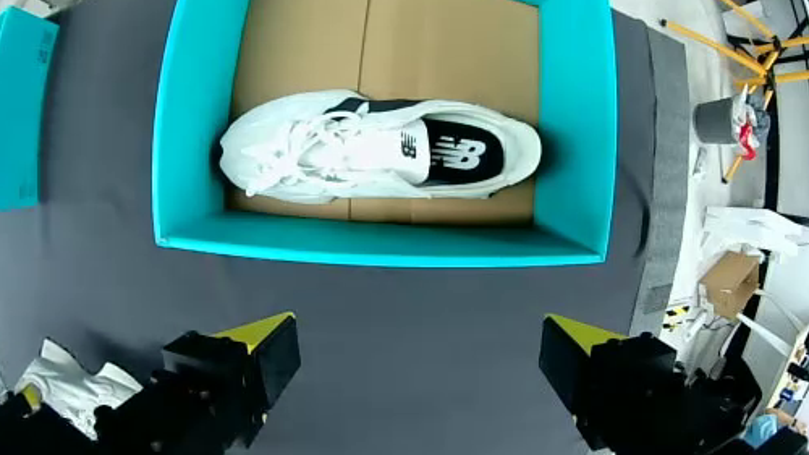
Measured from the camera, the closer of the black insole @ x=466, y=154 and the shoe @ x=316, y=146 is the shoe.
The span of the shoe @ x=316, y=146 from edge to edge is eight centimetres.
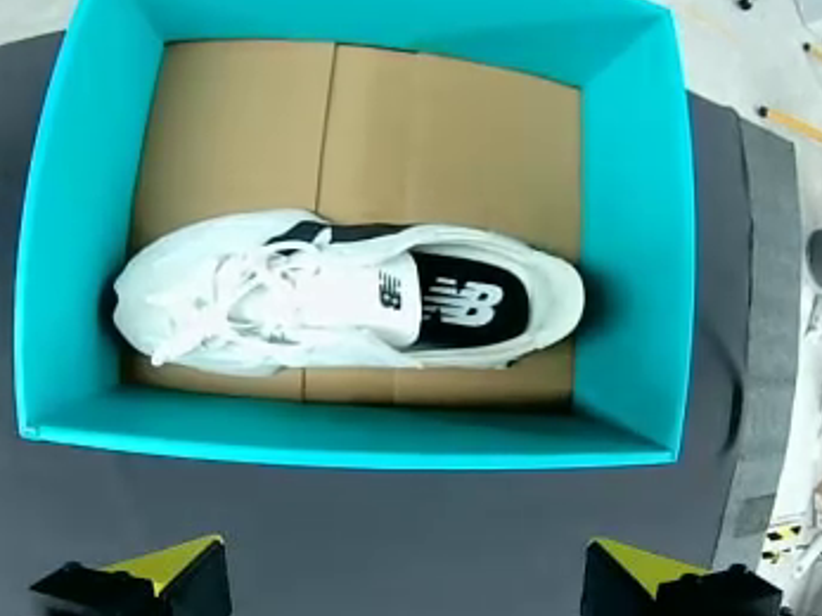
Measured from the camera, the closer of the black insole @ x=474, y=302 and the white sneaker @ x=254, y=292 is the white sneaker.
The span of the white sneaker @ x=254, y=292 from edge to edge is eight centimetres.
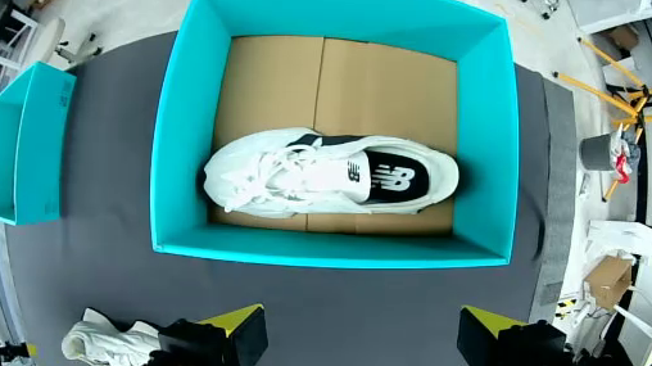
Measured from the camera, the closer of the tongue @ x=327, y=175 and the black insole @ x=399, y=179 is the tongue.
